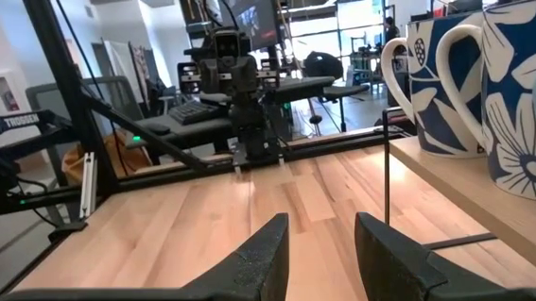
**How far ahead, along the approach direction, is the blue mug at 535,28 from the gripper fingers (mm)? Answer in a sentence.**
The forward offset of the blue mug at 535,28 from the gripper's fingertips along the gripper's axis is 62 mm.

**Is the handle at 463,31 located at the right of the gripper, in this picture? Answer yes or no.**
yes

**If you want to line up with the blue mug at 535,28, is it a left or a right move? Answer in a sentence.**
Relative to the gripper, the blue mug at 535,28 is on the right.

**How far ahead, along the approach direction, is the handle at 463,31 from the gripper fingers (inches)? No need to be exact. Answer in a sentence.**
Ignoring sideways offset, the handle at 463,31 is ahead of the fingertips along the gripper's pointing direction by 5 in.

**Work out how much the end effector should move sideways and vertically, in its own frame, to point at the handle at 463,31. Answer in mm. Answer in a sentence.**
To line the gripper up with the handle at 463,31 in its own frame, it should move 96 mm to the right and 71 mm up.

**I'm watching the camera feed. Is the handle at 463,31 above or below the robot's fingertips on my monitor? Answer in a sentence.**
The handle at 463,31 appears above the robot's fingertips in the camera image.

